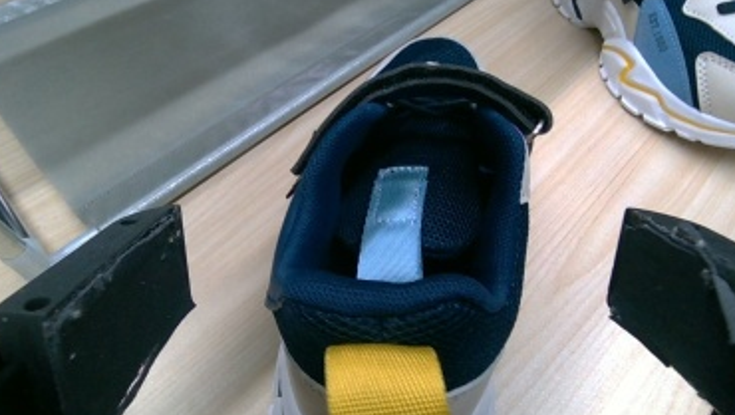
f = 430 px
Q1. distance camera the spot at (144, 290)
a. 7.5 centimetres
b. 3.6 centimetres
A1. a

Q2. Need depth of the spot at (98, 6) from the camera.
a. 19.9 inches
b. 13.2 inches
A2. b

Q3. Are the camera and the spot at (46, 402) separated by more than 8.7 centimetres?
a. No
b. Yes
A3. a

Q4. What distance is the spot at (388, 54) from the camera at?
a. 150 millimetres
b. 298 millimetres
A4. b

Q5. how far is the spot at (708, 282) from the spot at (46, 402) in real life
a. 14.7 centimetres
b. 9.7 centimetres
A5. b

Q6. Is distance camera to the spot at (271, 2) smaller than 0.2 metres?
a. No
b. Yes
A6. a

